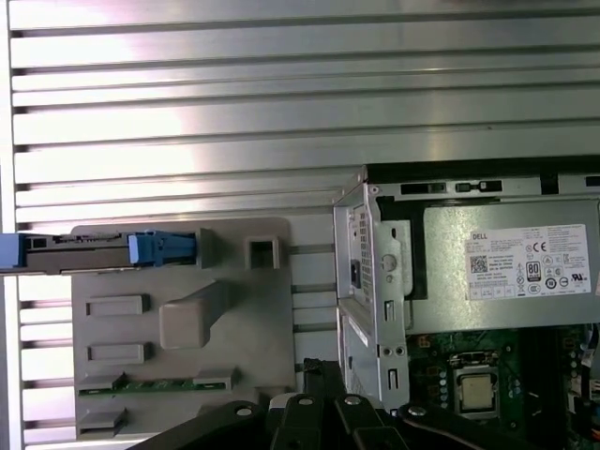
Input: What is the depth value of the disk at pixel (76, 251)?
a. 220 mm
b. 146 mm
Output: a
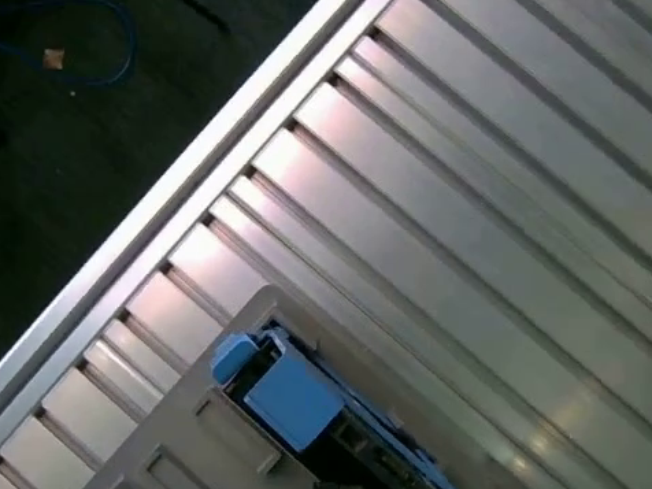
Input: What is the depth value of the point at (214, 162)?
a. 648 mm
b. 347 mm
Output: b
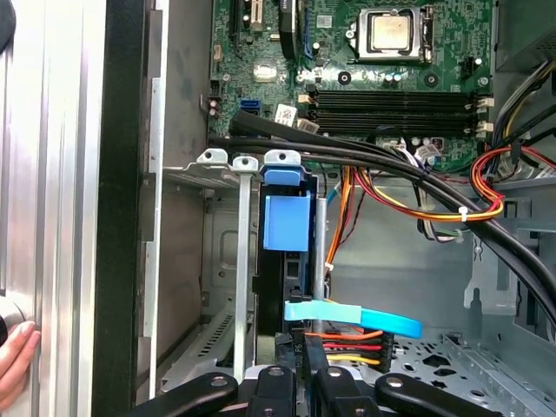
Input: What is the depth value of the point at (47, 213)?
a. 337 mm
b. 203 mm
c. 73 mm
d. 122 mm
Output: a
